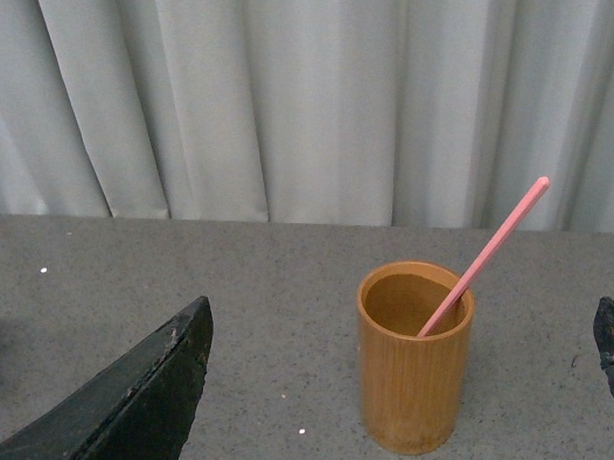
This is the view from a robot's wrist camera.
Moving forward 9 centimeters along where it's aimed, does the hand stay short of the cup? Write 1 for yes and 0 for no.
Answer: 1
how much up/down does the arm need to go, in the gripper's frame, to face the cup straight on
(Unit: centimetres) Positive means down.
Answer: 18.5
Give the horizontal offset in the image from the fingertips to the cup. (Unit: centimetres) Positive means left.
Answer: -2.9
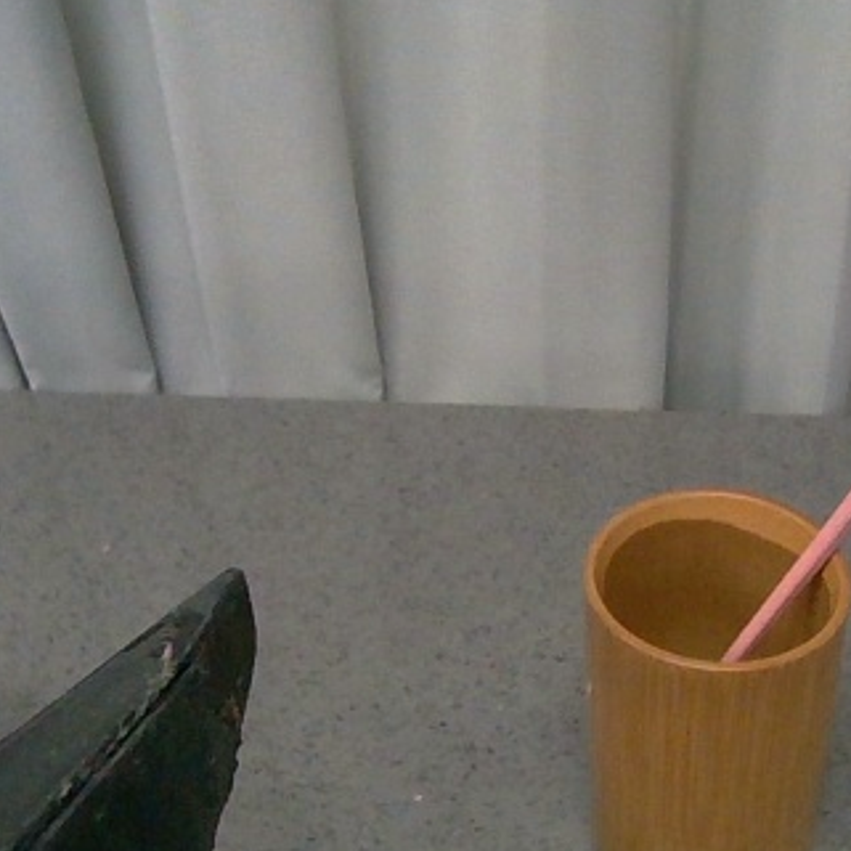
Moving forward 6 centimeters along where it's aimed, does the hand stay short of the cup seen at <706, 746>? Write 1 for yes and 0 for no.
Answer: 1
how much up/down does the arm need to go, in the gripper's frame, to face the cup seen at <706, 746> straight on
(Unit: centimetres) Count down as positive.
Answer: 18.2
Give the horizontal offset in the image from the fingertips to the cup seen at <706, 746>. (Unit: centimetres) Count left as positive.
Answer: -2.8
